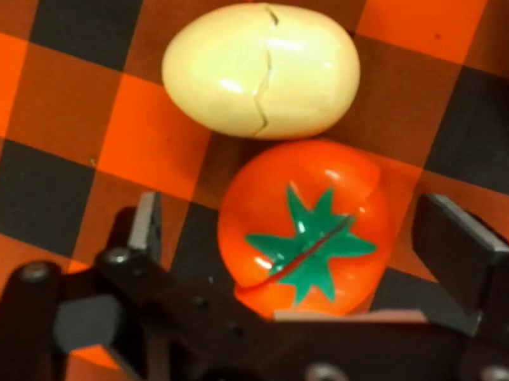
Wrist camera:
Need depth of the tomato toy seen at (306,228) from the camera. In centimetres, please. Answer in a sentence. Looking through the camera, the tomato toy seen at (306,228) is about 14.4 cm away.
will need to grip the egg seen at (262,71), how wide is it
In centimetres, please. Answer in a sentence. The real width of the egg seen at (262,71) is roughly 4.2 cm.
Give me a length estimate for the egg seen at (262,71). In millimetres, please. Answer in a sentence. The longest side of the egg seen at (262,71) is approximately 63 mm.
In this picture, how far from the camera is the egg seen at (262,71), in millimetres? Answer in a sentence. Along the camera's viewing axis, the egg seen at (262,71) is 140 mm out.
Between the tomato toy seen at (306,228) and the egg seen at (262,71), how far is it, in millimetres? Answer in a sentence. Measured in 3D, the distance from the egg seen at (262,71) to the tomato toy seen at (306,228) is 50 mm.
